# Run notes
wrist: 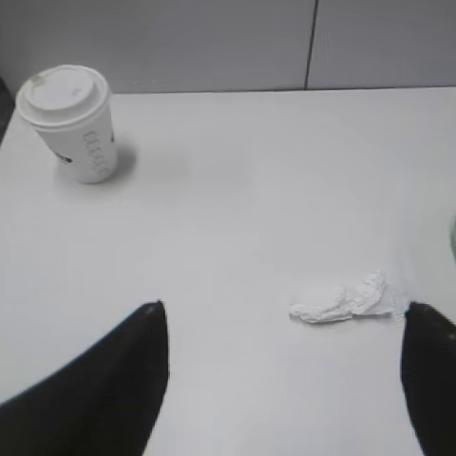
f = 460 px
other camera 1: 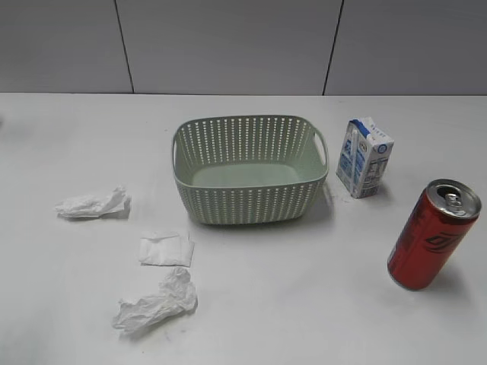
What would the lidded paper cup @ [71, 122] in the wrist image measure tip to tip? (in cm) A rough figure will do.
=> 13 cm
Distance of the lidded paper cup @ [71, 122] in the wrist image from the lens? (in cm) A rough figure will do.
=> 45 cm
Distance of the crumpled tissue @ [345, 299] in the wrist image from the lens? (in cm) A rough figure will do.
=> 46 cm
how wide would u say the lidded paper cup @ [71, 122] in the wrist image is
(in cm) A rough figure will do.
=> 8 cm
